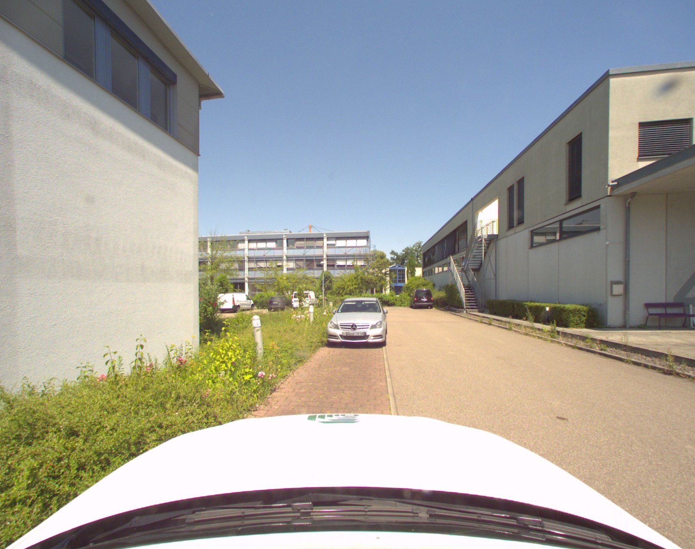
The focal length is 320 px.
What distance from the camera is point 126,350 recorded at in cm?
754

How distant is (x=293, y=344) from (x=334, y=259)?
129 ft

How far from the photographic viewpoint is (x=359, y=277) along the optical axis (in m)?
34.5

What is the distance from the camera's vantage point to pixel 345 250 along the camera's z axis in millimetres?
46223

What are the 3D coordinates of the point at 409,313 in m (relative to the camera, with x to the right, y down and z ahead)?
(4.69, 3.04, 24.87)

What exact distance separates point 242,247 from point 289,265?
787cm

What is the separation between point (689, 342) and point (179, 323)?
1421 centimetres

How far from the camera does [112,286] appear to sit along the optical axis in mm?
7247

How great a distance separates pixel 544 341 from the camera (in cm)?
1035

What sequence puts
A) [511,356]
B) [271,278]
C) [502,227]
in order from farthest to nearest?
[271,278] → [502,227] → [511,356]

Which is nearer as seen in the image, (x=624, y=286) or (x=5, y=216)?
(x=5, y=216)

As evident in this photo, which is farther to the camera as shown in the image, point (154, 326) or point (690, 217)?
point (690, 217)

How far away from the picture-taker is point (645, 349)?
7.58 metres

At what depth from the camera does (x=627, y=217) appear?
12.0 metres

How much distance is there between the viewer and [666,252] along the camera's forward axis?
12.0 metres

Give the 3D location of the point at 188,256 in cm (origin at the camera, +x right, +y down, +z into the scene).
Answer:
(-523, -58, 1012)

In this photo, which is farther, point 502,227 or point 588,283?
point 502,227

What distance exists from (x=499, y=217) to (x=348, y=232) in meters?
25.8

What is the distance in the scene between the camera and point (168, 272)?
30.1 ft

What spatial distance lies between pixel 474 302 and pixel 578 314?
1582cm

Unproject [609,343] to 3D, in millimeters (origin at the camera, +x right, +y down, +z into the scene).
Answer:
(6886, 1820, 8720)

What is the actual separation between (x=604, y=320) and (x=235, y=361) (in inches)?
526

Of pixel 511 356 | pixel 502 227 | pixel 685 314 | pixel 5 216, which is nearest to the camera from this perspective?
pixel 5 216
